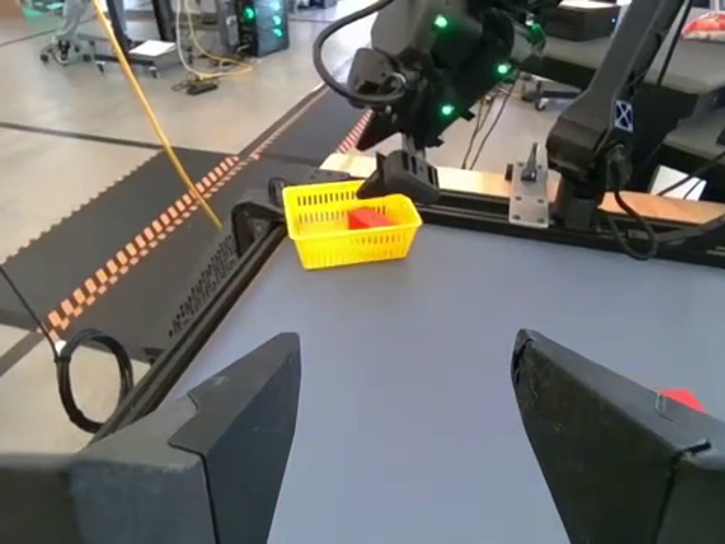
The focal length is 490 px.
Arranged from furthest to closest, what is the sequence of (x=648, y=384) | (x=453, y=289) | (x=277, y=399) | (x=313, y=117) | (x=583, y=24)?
1. (x=313, y=117)
2. (x=583, y=24)
3. (x=453, y=289)
4. (x=648, y=384)
5. (x=277, y=399)

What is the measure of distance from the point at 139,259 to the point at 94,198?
645 mm

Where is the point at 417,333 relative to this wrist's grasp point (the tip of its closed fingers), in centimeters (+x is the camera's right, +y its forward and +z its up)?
(4.6, 39.0, -4.2)

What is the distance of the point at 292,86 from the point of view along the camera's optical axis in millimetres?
3793

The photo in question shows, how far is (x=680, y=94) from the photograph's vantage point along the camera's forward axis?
0.74 metres

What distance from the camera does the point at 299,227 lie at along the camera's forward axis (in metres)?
0.63

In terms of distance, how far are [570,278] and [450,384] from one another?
223 millimetres

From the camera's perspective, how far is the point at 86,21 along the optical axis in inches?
177.28

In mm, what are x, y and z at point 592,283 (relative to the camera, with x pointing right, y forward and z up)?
(266, 564, -13)

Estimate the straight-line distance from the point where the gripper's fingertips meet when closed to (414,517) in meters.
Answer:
0.29

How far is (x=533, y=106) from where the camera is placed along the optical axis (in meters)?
3.46

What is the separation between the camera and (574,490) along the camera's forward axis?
3.19 inches

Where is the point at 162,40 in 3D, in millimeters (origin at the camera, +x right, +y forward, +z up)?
(-1777, 4326, 2057)

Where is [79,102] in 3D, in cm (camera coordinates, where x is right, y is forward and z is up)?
(-204.4, 350.8, 122.5)

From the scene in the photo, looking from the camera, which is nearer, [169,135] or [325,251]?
[325,251]

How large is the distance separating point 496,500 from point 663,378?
216 millimetres

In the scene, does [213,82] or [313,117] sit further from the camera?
[213,82]

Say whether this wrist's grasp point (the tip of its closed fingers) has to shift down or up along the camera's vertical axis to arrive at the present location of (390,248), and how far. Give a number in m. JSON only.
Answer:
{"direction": "up", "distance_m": 0.048}

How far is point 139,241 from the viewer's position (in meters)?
2.10

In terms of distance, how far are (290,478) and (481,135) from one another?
116.84 inches

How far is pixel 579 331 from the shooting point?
1.644 feet

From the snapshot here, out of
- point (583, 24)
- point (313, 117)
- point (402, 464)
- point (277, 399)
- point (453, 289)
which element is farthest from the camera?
point (313, 117)

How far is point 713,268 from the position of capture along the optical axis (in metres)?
0.59

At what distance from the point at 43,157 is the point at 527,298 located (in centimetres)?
309.3

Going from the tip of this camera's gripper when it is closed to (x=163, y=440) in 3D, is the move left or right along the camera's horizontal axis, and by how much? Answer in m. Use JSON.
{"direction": "left", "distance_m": 0.035}

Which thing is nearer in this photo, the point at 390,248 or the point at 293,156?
the point at 390,248

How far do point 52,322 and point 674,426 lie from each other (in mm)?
1995
